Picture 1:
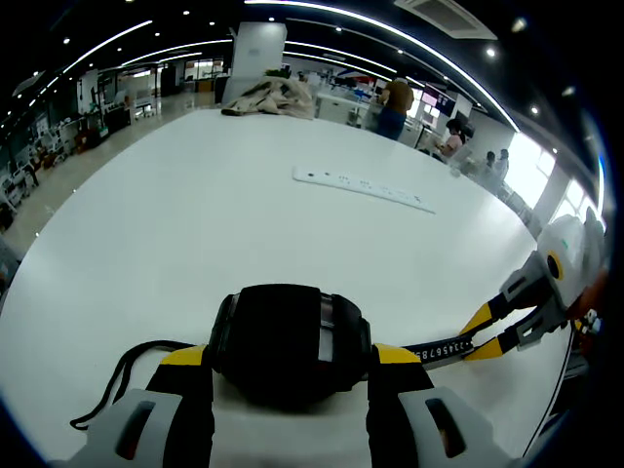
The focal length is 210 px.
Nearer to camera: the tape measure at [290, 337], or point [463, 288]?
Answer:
The tape measure at [290, 337].
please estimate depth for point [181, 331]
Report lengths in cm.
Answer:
13.6 centimetres.
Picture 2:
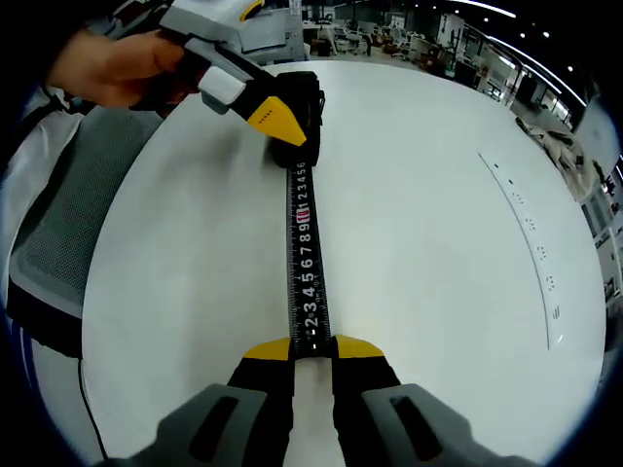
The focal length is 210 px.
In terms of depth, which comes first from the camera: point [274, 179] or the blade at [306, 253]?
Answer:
The blade at [306, 253].
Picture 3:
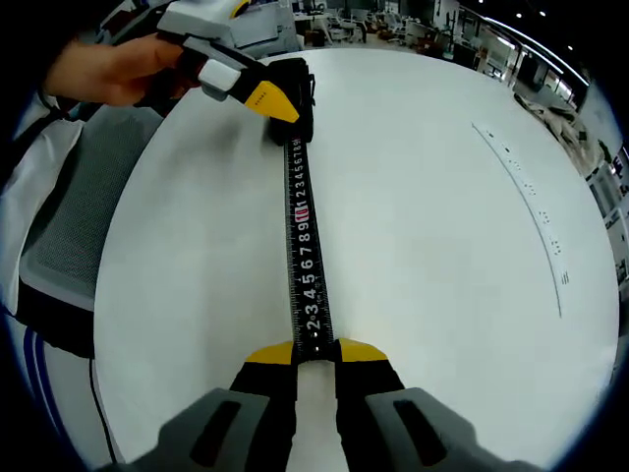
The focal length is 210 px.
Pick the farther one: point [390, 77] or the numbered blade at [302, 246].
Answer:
Point [390, 77].
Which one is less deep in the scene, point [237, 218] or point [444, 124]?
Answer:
Point [237, 218].
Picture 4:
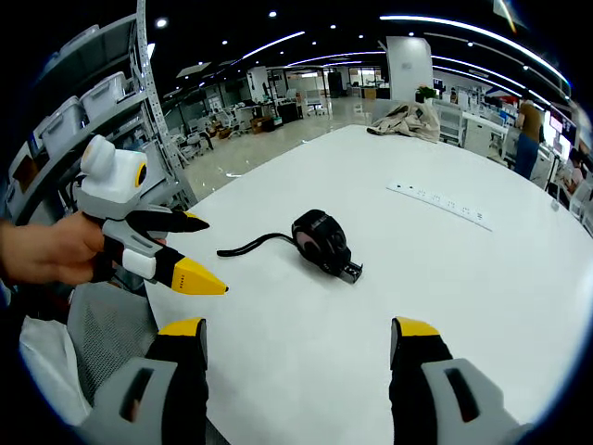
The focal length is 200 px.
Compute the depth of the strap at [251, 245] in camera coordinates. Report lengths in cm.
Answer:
37.4 centimetres.
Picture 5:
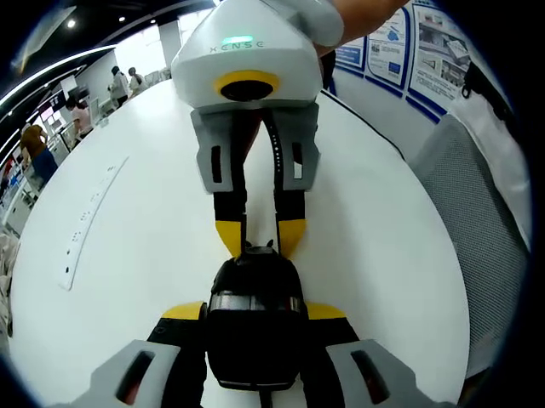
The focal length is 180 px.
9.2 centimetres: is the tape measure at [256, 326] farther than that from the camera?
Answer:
Nope.
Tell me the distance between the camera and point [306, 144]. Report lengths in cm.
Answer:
11.8 centimetres.
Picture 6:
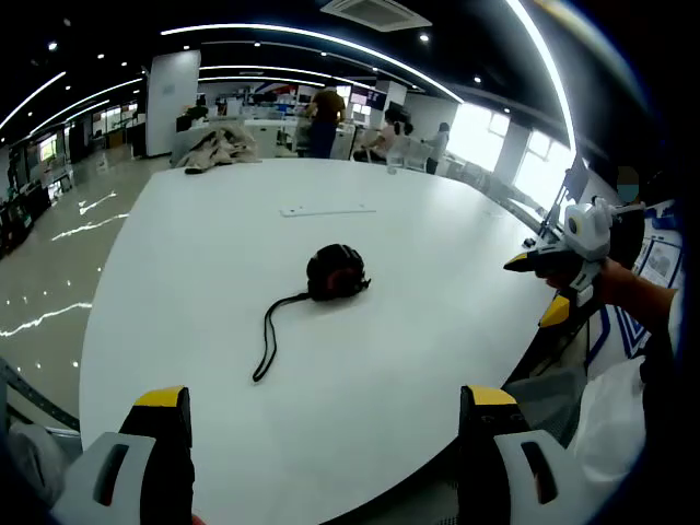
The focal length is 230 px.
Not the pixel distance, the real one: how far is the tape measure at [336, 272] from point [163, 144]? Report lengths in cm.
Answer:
558.2 centimetres.
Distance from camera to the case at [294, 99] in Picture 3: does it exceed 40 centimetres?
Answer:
Nope.
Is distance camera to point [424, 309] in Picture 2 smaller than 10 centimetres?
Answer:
Nope.
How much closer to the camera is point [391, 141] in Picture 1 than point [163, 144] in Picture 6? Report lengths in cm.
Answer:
259.7 centimetres.
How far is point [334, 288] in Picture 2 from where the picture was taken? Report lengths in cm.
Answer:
14.4 centimetres.
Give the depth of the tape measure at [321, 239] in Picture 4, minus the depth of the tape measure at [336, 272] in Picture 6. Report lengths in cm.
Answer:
-7.6 centimetres.
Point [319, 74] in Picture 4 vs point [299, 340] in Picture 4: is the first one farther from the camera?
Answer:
Yep.
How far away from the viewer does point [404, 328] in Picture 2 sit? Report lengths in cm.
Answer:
12.9 centimetres.
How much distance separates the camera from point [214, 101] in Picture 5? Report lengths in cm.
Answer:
8.0 centimetres.
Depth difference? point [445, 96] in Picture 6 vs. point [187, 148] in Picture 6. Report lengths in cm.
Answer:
331.8 centimetres.
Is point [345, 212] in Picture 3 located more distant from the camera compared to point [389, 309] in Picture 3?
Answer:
Yep.
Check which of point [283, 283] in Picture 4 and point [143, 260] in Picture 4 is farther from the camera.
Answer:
Point [283, 283] in Picture 4.
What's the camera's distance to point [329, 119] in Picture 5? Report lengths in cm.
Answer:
35.4 centimetres.
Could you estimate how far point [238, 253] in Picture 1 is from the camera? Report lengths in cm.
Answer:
20.0 centimetres.
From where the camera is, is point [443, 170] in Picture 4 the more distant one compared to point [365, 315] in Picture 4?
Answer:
Yep.
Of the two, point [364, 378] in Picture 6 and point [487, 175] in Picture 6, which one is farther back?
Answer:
Point [487, 175] in Picture 6.
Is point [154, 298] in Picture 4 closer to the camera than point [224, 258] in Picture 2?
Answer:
Nope.
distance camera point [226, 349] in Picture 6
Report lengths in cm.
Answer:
27.5 centimetres.
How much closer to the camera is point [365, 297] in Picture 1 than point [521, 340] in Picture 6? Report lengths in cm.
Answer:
19.4 centimetres.
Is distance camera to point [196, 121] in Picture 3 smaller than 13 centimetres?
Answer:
Nope.
